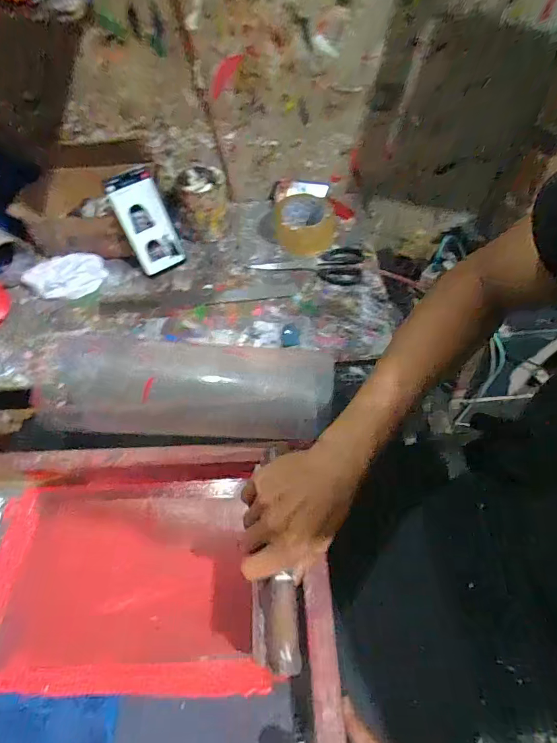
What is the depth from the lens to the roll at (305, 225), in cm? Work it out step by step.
Opposite edges: (305, 193), (305, 257)
True size across the line of sight ≈ 11.0 cm
Size in pixels = 257 - 193 = 64 px
Focal length ≈ 400 px
Depth = focal length × true size / size in pixels = 400 × 11.0 / 64 = 68.8 cm
